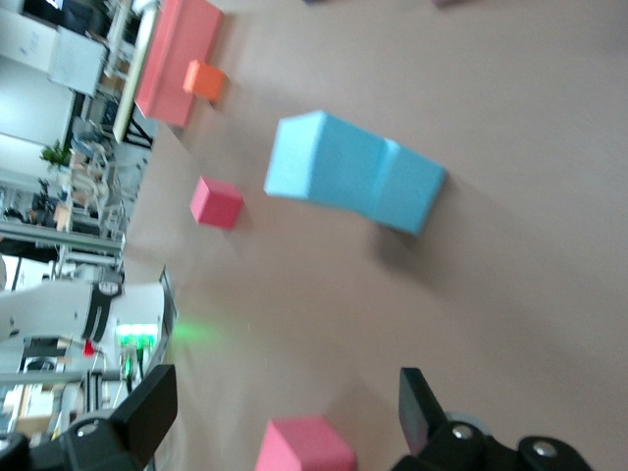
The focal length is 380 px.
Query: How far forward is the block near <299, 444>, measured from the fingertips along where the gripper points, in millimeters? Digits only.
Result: 135
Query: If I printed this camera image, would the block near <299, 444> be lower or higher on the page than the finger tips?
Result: lower
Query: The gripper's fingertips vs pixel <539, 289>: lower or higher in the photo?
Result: lower
